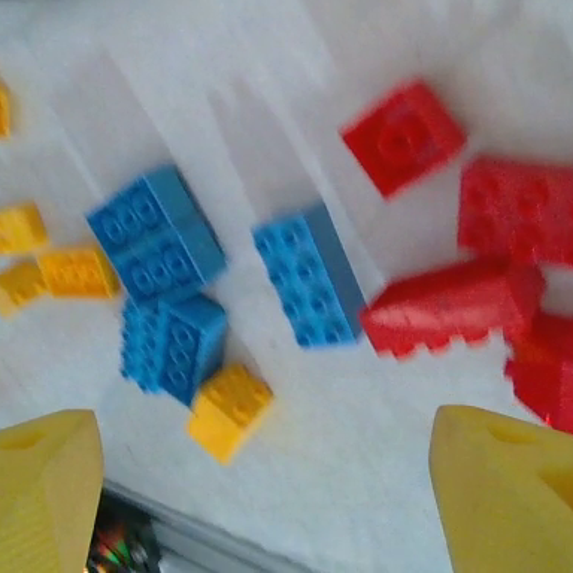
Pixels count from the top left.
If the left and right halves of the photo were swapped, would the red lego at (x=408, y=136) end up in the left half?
yes
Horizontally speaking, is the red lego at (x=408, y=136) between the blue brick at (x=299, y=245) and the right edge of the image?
yes
